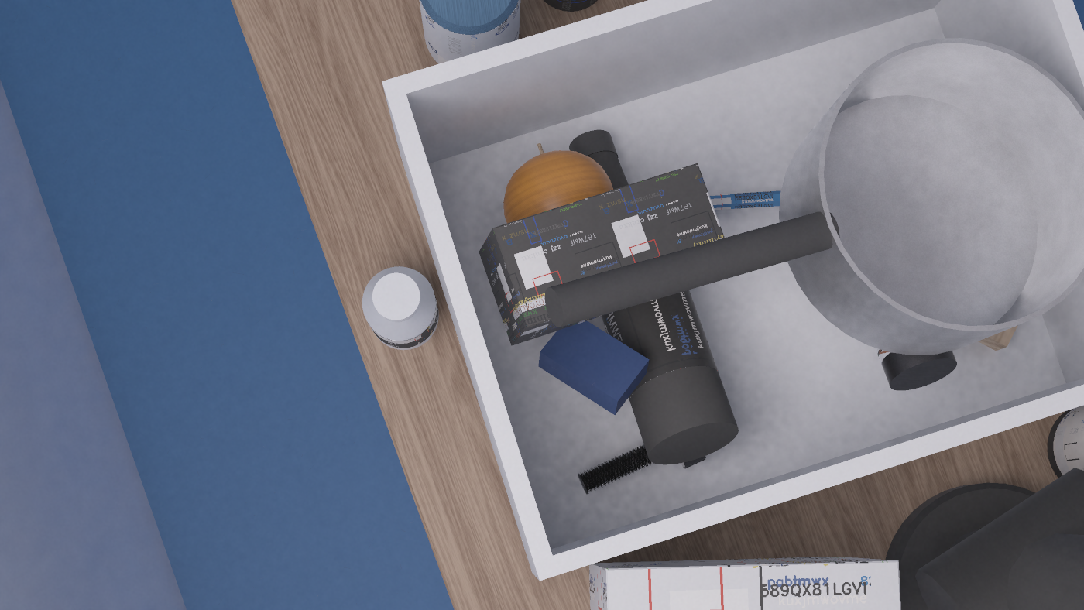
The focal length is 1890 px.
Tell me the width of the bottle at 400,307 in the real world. 4.6cm
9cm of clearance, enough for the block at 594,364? yes
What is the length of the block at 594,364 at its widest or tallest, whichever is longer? 6.2cm
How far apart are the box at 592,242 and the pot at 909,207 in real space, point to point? 19.7cm
